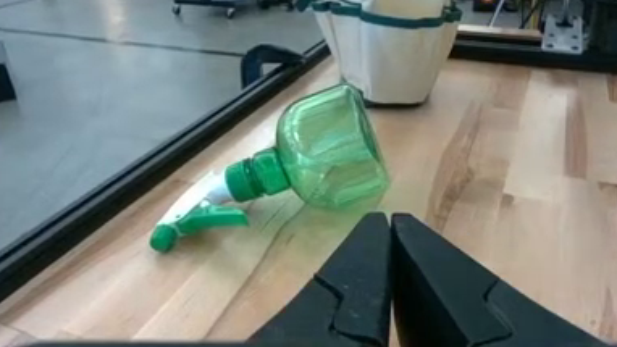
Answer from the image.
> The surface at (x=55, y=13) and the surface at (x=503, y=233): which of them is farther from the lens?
the surface at (x=55, y=13)
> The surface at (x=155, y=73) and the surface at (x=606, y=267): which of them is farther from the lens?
the surface at (x=155, y=73)
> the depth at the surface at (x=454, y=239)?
0.362 m
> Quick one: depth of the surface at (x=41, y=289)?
0.346 m
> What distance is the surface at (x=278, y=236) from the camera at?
0.379 m
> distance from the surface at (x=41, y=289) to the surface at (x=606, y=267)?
0.362 m
